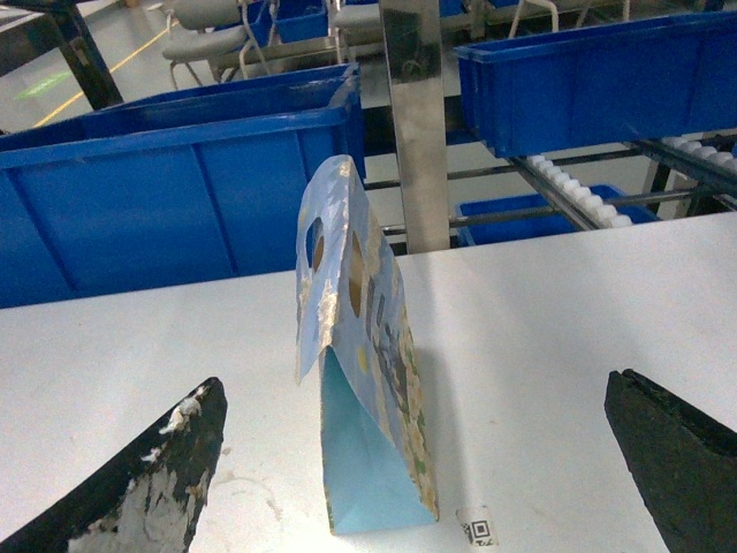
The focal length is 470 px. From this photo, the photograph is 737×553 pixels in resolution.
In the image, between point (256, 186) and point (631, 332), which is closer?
point (631, 332)

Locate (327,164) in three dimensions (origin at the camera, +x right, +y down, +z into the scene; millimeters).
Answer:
(-27, -60, 231)

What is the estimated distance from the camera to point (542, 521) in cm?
23.5

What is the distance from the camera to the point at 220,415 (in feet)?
0.317

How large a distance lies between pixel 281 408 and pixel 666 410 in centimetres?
26.6

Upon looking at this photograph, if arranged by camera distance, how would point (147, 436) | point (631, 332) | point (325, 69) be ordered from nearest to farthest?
point (147, 436), point (631, 332), point (325, 69)

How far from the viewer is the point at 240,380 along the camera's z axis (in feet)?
1.119

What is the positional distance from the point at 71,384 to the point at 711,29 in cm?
92.9

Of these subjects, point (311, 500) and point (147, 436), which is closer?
point (147, 436)

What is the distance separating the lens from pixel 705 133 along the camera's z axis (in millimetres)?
768

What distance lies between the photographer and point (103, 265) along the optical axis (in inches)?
19.40

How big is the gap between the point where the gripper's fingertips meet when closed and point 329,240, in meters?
0.101

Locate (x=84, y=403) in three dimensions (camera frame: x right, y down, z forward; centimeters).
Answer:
(-22.4, 9.1, 34.5)

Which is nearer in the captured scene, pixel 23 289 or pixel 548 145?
pixel 23 289

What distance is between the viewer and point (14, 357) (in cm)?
39.4

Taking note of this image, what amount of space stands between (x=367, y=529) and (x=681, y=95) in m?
0.822

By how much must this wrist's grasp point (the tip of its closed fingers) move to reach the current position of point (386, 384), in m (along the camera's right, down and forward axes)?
(-0.006, 0.023, 0.112)

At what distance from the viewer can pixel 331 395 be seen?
157mm

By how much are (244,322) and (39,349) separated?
18.4cm

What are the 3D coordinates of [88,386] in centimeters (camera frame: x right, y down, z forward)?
(-23.0, 8.0, 35.9)

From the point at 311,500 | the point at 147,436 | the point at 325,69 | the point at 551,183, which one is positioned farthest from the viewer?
the point at 325,69

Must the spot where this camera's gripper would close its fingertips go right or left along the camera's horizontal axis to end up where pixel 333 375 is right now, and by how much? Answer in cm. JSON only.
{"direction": "left", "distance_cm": 2.4}

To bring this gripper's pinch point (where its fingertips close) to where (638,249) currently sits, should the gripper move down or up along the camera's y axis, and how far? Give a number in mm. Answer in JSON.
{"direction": "up", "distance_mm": 52}

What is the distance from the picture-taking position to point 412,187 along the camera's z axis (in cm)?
39.3

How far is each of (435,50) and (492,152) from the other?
1.777 ft

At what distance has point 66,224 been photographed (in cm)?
46.7
